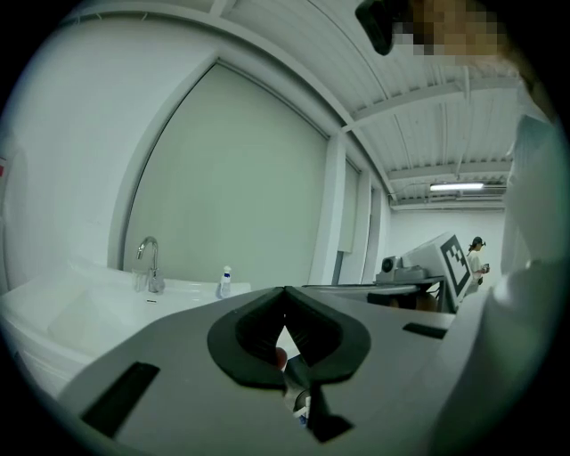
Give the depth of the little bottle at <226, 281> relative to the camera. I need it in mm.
Its depth is about 610 millimetres.
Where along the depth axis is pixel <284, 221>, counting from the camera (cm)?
112.2 centimetres.
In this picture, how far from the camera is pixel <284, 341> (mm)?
About 373 millimetres from the camera.
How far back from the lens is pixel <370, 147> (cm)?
I'd say 163.7 centimetres.
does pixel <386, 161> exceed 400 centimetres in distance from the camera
no
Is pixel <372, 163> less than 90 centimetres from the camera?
no
